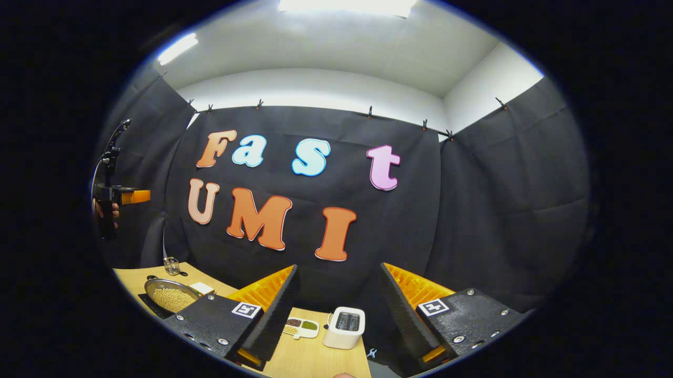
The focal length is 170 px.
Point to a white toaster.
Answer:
(344, 326)

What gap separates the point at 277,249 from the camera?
0.755 metres

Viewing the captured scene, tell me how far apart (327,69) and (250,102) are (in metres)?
1.186

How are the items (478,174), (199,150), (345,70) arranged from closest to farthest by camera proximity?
1. (478,174)
2. (199,150)
3. (345,70)

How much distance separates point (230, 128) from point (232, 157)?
307 mm

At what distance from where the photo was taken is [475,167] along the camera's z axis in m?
0.683

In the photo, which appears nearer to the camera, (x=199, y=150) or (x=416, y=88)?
(x=199, y=150)

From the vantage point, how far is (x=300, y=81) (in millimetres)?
1690

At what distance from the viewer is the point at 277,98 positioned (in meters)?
1.681

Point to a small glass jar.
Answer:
(171, 265)

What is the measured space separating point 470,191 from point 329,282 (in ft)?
2.955

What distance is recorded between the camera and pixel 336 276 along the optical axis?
715mm

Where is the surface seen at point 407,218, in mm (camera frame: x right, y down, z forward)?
(359, 149, 795)

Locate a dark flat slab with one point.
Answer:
(149, 304)

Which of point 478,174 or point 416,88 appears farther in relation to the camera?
point 416,88

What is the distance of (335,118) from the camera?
89.6 centimetres

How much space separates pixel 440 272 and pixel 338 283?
1.800 ft

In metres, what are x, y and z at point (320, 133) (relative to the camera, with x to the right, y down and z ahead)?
(-0.094, -0.372, 0.859)

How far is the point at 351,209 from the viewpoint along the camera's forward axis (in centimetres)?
78.1

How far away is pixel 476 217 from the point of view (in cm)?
60.7
